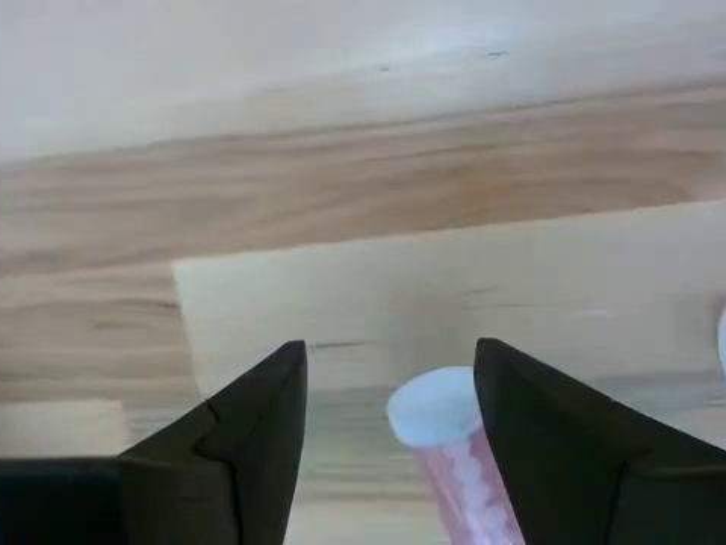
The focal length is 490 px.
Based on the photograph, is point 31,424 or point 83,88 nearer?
point 83,88

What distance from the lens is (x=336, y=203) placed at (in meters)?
0.133

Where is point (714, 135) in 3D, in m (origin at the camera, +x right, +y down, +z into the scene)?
(0.082, -0.032, 0.116)

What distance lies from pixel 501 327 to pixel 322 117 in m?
0.074

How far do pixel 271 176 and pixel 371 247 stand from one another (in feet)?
0.110

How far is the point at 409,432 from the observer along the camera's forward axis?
0.141 metres

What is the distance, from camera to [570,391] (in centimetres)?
7.9

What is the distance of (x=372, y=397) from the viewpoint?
0.144m

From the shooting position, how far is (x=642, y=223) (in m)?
0.122

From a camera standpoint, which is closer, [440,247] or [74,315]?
[440,247]

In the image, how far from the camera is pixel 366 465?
0.490ft

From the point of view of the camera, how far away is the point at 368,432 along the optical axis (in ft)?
0.482

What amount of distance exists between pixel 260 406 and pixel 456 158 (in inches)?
3.23

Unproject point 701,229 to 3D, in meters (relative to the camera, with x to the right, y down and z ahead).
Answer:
(0.082, -0.010, 0.121)

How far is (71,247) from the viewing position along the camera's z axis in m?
0.149

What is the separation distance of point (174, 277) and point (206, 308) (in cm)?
1.3

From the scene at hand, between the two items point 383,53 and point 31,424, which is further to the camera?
point 31,424
